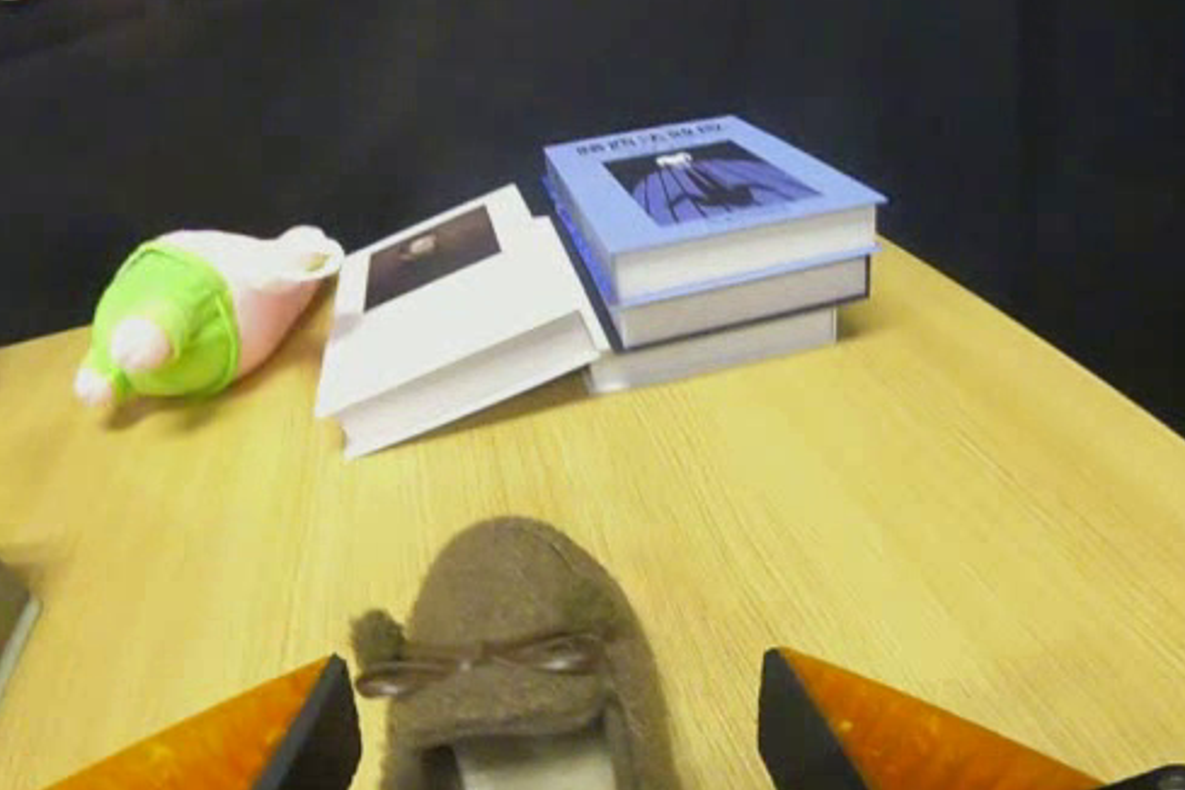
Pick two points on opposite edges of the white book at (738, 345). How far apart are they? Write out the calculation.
Real size ≈ 15.7 cm
Edges: (589, 378), (838, 324)
Size in pixels = sqrt((838 - 589)^2 + (378 - 324)^2) = 255 px
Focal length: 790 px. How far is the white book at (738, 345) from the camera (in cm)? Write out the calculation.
Depth = focal length * real size / size in pixels = 790 * 15.7 / 255 = 48.6 cm
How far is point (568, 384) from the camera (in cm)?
47.2
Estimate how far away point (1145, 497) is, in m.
0.284
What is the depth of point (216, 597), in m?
0.345
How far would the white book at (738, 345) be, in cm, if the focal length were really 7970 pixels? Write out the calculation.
Depth = focal length * real size / size in pixels = 7970 * 15.7 / 255 = 490.7 cm
